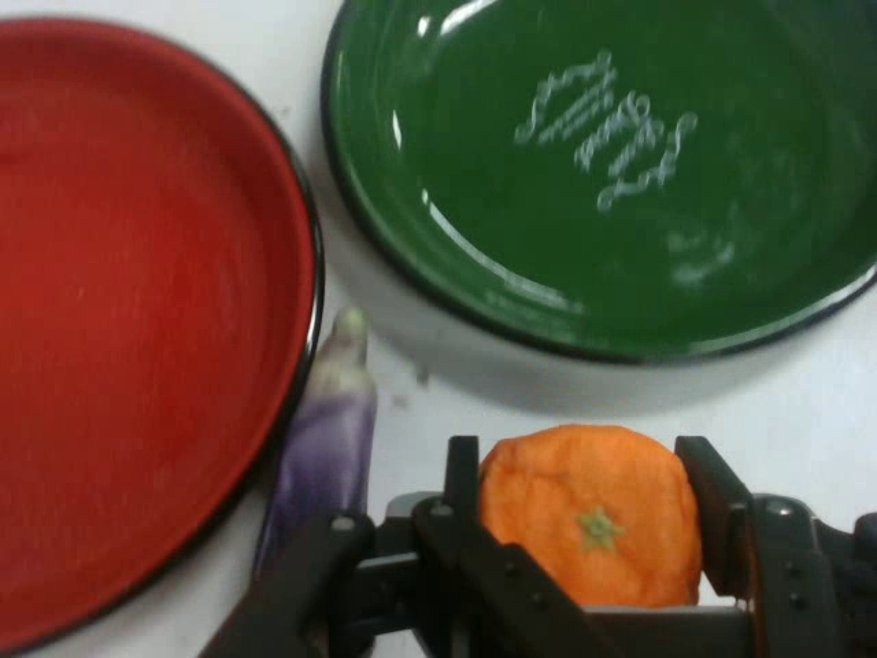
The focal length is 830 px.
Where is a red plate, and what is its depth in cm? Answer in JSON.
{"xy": [159, 254], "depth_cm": 31.3}
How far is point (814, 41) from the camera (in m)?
0.323
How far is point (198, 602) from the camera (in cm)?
27.3
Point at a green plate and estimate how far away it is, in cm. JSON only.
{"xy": [635, 181], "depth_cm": 31.1}
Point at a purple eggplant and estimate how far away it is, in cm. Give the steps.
Position in the image: (324, 465)
Edge pixels: (285, 438), (368, 459)
Size in the image = sqrt((368 - 285)**2 + (459 - 438)**2) = 86 px
Real size ~ 2.7 cm
Depth = focal length * real size / size in the image = 830 * 2.7 / 86 = 26.1 cm
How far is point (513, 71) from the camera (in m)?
0.330
